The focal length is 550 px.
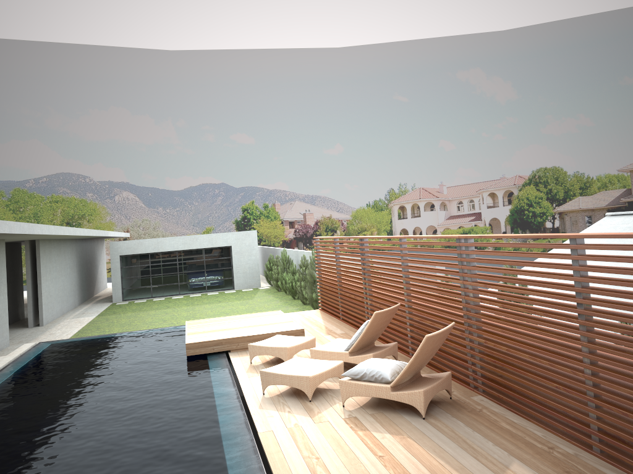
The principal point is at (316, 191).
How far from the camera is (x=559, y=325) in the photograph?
4.62m

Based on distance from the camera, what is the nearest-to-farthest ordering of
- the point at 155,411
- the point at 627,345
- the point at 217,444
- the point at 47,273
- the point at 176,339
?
the point at 627,345 → the point at 217,444 → the point at 155,411 → the point at 176,339 → the point at 47,273

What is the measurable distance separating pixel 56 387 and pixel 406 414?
5.14 metres

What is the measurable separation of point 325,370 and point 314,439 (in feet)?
4.47

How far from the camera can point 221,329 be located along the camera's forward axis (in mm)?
9990

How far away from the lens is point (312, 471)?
4.41 meters

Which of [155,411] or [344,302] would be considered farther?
[344,302]

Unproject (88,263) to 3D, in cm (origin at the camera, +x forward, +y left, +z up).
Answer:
(2788, 1166, -368)

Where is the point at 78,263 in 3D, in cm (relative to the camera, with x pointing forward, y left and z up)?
(2536, 1106, -338)

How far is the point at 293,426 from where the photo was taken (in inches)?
215

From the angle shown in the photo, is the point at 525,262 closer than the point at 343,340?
Yes

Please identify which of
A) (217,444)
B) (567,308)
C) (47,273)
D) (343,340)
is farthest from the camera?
(47,273)

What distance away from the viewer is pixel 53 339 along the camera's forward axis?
618 inches

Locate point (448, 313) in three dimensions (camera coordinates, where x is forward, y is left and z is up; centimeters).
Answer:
(659, -159, -148)

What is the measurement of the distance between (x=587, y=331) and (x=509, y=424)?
1330mm

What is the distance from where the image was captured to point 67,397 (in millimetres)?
7239

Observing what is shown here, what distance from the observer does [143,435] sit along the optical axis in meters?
5.58

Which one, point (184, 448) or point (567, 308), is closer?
point (567, 308)

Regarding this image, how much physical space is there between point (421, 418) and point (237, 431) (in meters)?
1.83

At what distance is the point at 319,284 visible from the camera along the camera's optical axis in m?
13.0

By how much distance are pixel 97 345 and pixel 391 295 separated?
6.05 metres

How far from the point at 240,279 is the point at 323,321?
15425 mm

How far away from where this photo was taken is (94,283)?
29311 millimetres
